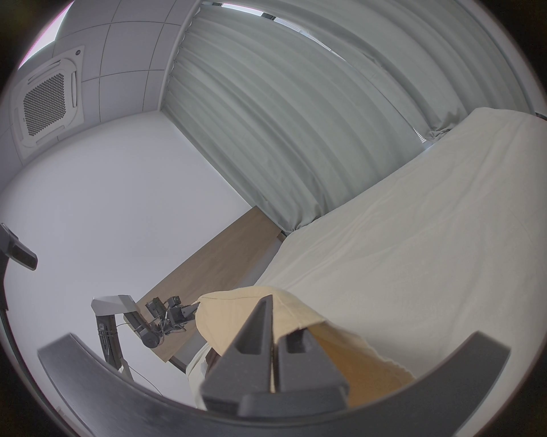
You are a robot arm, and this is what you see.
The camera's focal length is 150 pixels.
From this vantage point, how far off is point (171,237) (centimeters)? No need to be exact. 103 cm.
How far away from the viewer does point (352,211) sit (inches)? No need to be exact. 34 in.
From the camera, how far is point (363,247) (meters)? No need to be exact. 0.52 m.
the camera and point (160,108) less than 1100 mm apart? No.
